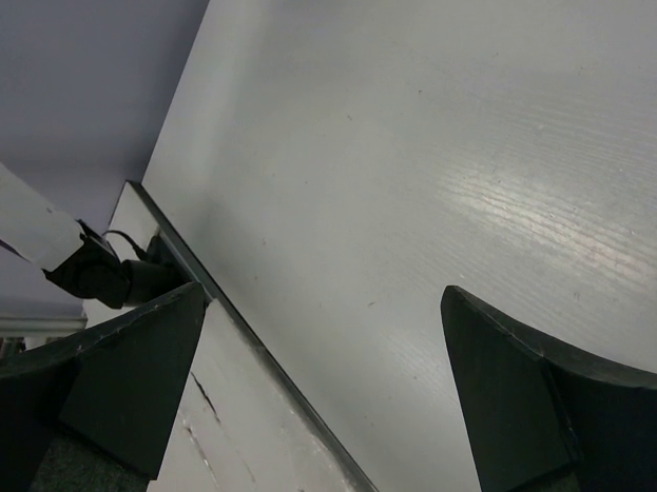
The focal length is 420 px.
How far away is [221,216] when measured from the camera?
0.525m

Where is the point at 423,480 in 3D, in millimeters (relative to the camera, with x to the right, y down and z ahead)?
(64, 159, 279)

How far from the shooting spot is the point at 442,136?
1.033 ft

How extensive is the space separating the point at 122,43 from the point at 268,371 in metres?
0.577

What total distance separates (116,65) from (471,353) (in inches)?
29.24

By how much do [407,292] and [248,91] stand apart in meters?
0.359

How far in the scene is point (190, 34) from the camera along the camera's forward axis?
70.4cm

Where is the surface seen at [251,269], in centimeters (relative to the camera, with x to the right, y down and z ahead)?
(-8.5, 2.5, 46.0)

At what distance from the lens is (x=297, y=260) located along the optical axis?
40.8cm

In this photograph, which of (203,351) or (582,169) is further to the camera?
(203,351)

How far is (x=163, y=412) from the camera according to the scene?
11.9cm

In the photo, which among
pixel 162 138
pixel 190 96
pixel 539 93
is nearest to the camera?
pixel 539 93

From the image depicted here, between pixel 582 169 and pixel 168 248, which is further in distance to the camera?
pixel 168 248

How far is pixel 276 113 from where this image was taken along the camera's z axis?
1.565ft

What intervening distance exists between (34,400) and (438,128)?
30.6cm

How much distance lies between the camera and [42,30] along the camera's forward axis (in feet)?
1.946

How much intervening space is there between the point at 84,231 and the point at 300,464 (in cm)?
34.1

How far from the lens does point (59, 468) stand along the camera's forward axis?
0.252 ft

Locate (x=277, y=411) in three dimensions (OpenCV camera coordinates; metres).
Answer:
(-0.047, 0.153, 0.384)

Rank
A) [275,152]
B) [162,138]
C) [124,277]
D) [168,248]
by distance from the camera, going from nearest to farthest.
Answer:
[275,152]
[124,277]
[168,248]
[162,138]

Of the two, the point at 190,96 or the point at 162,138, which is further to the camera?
the point at 162,138

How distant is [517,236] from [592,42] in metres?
0.128

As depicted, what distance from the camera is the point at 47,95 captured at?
2.072 ft
